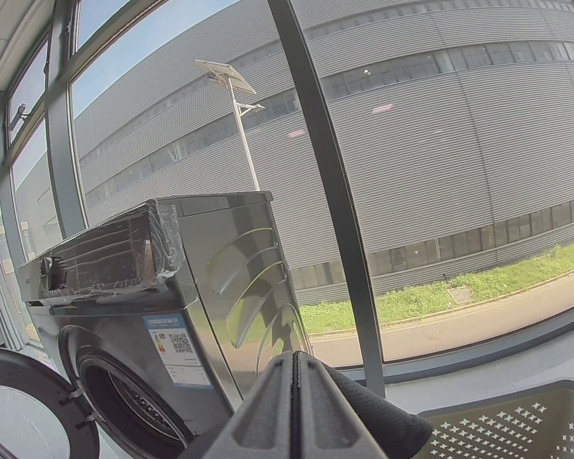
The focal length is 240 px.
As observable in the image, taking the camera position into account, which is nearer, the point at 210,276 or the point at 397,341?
the point at 210,276

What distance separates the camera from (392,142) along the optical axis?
0.726 m

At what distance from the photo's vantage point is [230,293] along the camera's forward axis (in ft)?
1.127

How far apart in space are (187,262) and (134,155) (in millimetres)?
1067

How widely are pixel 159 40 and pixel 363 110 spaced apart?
1.046m

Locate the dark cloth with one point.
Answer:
(385, 424)

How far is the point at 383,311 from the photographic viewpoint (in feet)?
2.808

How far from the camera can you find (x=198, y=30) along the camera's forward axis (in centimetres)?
85.1

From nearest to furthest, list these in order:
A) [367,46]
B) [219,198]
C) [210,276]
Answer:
[210,276] < [219,198] < [367,46]

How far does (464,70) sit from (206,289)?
3.265ft

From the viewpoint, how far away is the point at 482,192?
67.6 cm

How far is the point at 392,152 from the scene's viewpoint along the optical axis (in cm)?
73.3

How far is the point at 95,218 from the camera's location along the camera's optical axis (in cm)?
120.6

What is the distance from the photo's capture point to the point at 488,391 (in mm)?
602

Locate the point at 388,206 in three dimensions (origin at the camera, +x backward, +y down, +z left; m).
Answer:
(-0.773, -0.079, -0.341)

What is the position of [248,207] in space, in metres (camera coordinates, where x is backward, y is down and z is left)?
(-0.474, -0.044, 0.077)

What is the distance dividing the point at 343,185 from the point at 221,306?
51.8cm
